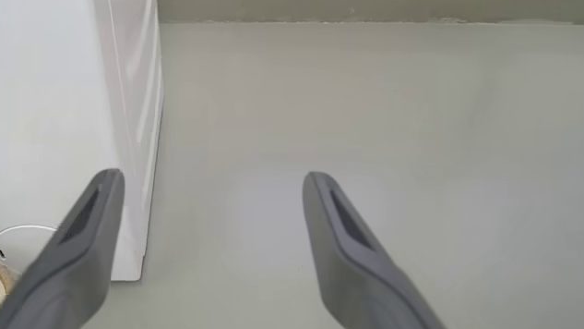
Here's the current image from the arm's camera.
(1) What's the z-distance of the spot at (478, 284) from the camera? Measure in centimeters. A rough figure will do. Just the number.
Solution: 58
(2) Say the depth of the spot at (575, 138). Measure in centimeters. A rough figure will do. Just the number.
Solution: 79
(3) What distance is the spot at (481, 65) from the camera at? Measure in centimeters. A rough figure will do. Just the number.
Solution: 92
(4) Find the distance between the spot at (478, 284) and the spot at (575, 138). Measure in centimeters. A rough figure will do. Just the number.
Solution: 36
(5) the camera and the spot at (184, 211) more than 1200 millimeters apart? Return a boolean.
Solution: False
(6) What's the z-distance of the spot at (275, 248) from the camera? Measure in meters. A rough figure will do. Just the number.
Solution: 0.58
